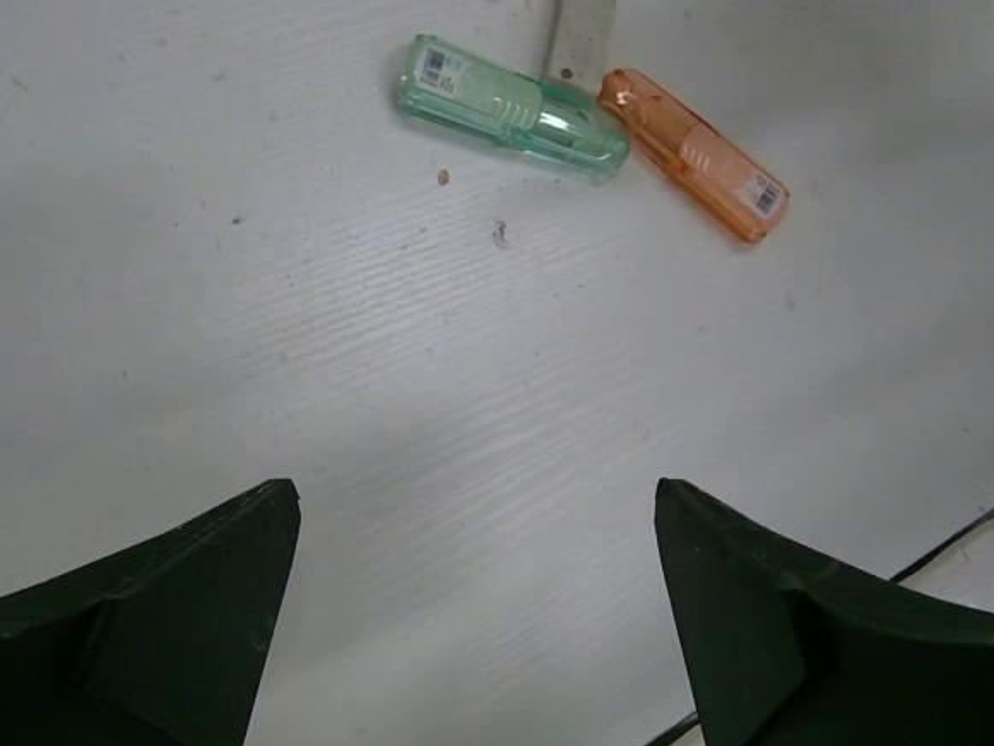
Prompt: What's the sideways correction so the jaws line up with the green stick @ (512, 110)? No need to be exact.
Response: Right by 1 centimetre

